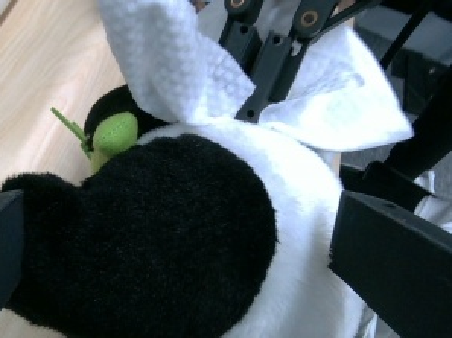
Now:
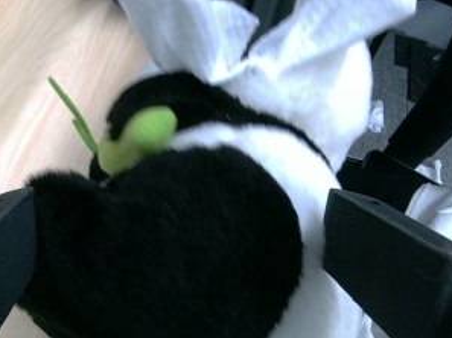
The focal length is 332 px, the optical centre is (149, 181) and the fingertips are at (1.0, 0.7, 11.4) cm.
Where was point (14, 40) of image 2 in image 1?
[33, 43]
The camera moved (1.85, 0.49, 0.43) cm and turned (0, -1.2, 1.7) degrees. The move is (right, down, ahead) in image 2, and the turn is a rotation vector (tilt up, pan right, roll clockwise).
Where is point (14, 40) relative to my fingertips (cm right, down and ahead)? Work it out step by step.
Match in image 1: (33, 43)
Lens distortion: small
Corrected for the turn = (33, 43) rotated by (0, 1.2, -1.7) degrees = (37, 47)
Parallax in x = 37 - 14 = 23 px
Pixels from centre = 37 - 149 = -112 px
Depth = (focal length × move right - pixels from centre × move ahead) / parallax = (332 × 1.85 - (-112) × 0.43) / 23 = (614.2 - (-48.16)) / 23 = 662.36 / 23 = 28.8 cm
Right of the camera ≈ -11.8 cm
Down from the camera ≈ -12.4 cm
Offset = (right, down, depth) - fingertips = (-11.8, -12.4, 28.8) - (1.0, 0.7, 11.4) = (-12.8, -13.1, 17.4) cm
Between the fingers? no
